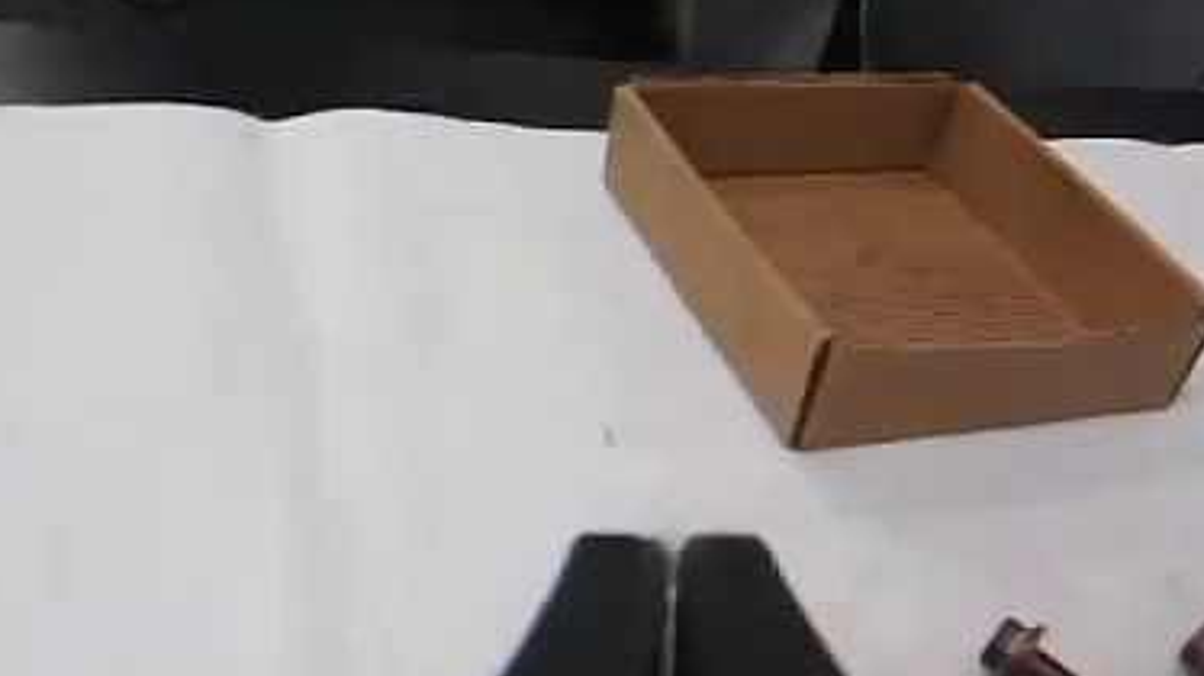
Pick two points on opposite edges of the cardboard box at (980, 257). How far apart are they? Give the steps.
Actual size: about 16.5 cm
Opposite edges: (663, 265), (1162, 253)
Size in pixels = sqrt((1162 - 663)^2 + (265 - 253)^2) = 499 px
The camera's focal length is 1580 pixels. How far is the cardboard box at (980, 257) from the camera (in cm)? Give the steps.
Depth = focal length * actual size / size in pixels = 1580 * 16.5 / 499 = 52.2 cm
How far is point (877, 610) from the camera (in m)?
0.406
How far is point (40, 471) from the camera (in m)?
0.383
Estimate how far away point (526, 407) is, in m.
0.444
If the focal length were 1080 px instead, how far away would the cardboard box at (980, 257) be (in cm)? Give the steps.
Depth = focal length * actual size / size in pixels = 1080 * 16.5 / 499 = 35.7 cm
